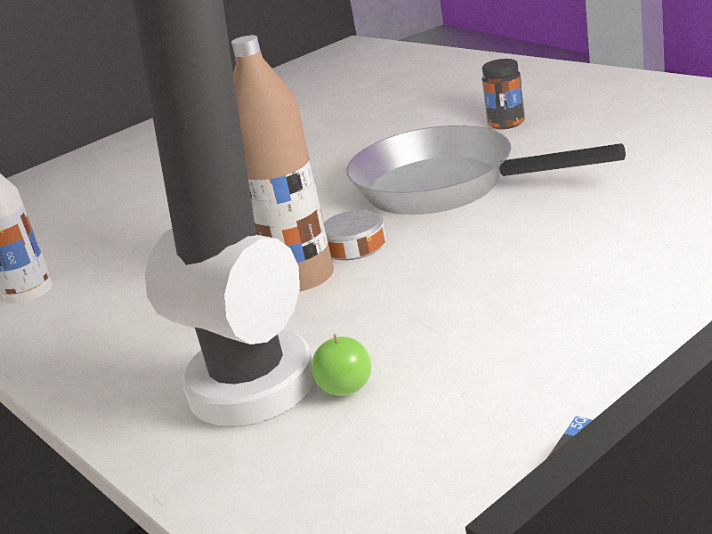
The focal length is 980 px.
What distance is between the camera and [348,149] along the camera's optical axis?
1.62 meters

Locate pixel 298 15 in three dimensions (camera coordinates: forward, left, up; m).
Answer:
(2.153, 0.126, 0.554)

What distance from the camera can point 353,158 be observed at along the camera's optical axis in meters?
1.46

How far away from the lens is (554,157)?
1.30m

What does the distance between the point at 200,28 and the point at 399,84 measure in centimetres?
104.9

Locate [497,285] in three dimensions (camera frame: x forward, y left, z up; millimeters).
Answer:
(1146, -166, -21)

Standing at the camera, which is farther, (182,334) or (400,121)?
(400,121)

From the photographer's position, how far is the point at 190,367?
1042mm

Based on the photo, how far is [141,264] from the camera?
137.4cm

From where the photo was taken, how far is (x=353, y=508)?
0.85 m

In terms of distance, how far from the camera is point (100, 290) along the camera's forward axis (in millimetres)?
1326

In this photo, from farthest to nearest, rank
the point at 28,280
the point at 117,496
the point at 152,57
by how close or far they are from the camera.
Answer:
the point at 28,280 → the point at 117,496 → the point at 152,57

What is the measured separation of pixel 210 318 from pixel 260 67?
0.33 meters

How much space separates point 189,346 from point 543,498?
0.76m

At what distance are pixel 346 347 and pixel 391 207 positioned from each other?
417mm

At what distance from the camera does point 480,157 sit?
1471 millimetres

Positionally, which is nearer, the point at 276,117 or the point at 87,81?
the point at 276,117
